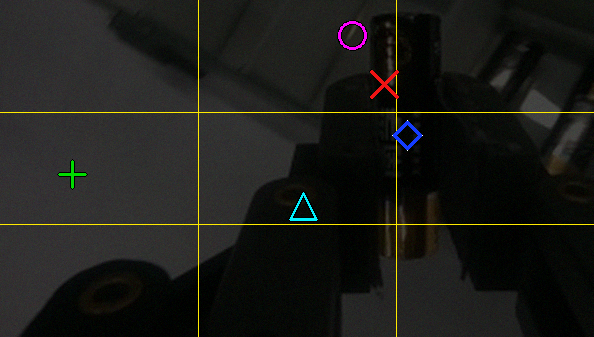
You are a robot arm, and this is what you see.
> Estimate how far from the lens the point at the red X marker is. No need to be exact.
8 cm
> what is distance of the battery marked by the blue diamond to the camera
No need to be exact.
8 cm
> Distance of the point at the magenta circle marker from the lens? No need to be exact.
18 cm
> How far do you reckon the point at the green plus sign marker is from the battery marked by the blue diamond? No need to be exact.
19 cm
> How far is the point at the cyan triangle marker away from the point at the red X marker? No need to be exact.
3 cm
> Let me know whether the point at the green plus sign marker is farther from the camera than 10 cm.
yes
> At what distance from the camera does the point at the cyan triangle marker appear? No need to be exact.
7 cm
